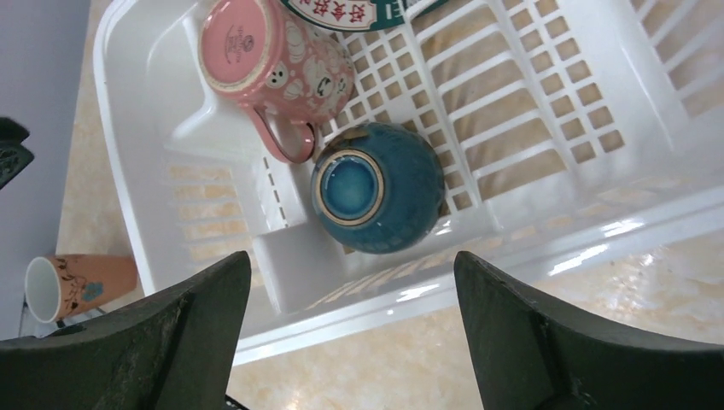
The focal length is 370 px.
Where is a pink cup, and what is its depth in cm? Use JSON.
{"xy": [275, 66], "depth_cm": 26.8}
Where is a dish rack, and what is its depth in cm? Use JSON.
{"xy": [559, 93], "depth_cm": 28.9}
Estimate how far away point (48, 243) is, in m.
0.67
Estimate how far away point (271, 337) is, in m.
0.25
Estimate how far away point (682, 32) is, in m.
0.24
